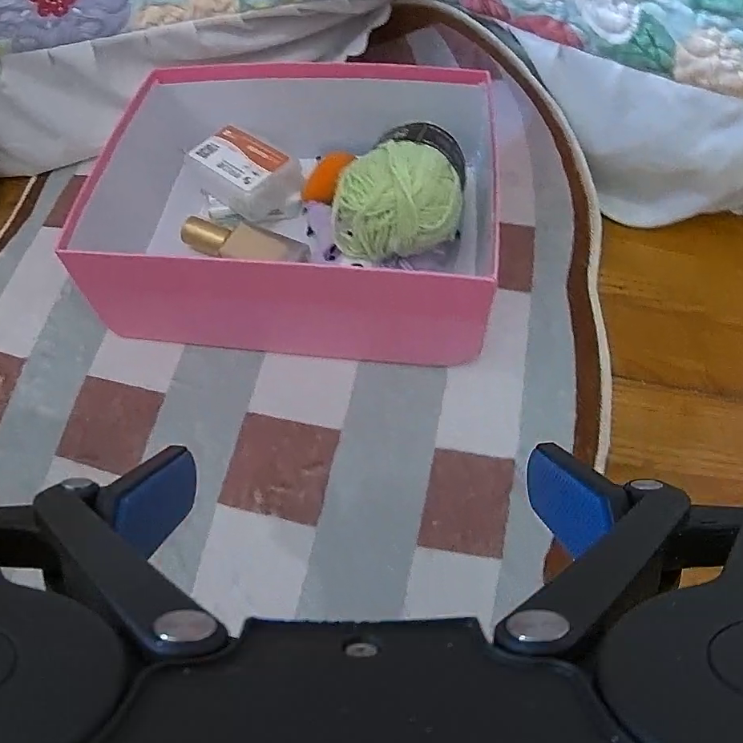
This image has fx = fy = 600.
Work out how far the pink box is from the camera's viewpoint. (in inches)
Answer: About 14.1 inches
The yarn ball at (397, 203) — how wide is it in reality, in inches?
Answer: About 3.3 inches
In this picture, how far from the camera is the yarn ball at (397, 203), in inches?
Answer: About 14.3 inches
